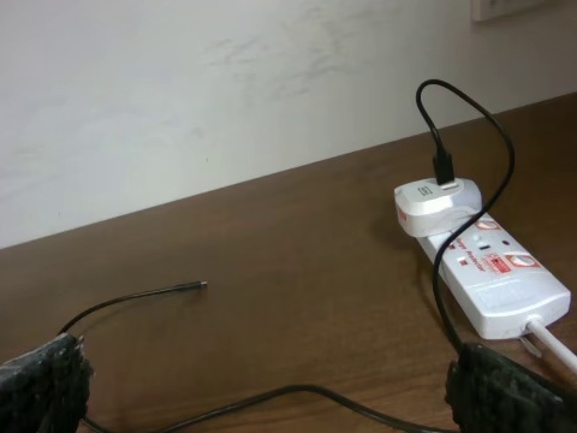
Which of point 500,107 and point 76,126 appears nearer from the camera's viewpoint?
point 76,126

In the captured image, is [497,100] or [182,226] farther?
[497,100]

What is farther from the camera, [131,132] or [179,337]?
[131,132]

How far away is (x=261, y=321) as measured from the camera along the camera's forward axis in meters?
0.350

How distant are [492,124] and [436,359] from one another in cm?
42.4

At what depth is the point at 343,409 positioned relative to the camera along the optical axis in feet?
0.864

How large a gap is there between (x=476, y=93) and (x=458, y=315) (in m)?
0.413

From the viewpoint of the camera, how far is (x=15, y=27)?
0.492 metres

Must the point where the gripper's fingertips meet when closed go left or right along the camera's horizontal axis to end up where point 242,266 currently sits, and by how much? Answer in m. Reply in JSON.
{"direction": "left", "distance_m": 0.047}

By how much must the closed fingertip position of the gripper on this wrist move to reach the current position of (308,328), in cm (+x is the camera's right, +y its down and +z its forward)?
(2.1, 6.0, 23.6)

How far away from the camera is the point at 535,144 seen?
0.501m

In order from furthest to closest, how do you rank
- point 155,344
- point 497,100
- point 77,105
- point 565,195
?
1. point 497,100
2. point 77,105
3. point 565,195
4. point 155,344

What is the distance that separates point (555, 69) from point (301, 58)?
0.377 m

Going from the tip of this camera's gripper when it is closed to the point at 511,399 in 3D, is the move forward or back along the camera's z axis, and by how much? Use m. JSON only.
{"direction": "back", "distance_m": 0.020}

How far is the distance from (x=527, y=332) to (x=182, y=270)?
0.341 metres

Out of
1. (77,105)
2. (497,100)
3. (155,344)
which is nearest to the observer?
(155,344)

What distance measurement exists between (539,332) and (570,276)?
0.081 metres

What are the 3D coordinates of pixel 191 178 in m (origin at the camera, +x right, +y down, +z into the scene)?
(-0.155, -0.060, 0.617)

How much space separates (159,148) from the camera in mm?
589

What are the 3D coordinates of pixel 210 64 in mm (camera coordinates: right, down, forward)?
(-108, -211, 535)

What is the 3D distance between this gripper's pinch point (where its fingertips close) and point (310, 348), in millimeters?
230

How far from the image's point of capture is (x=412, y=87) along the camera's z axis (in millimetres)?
577

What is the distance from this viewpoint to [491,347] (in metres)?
0.278

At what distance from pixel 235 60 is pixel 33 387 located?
527 mm

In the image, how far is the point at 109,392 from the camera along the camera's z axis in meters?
0.319

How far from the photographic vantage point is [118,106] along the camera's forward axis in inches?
21.73

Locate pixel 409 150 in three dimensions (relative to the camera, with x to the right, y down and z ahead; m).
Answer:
(0.176, -0.096, 0.578)
